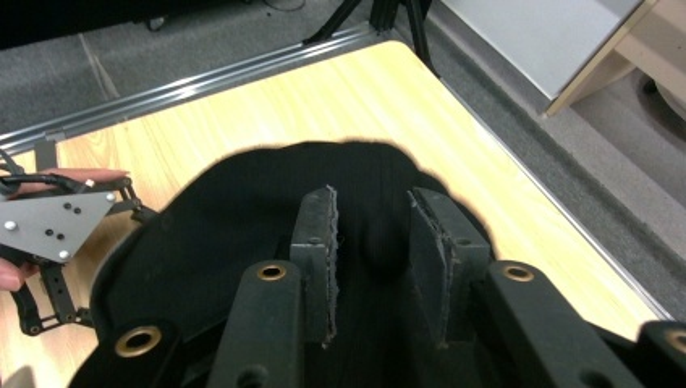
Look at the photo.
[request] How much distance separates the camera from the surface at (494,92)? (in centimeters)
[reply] 145.1 centimeters
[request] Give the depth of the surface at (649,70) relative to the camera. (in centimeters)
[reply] 108.1 centimeters
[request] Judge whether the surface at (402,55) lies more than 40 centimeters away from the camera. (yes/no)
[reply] yes
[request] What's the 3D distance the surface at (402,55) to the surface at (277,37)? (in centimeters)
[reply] 104.6 centimeters
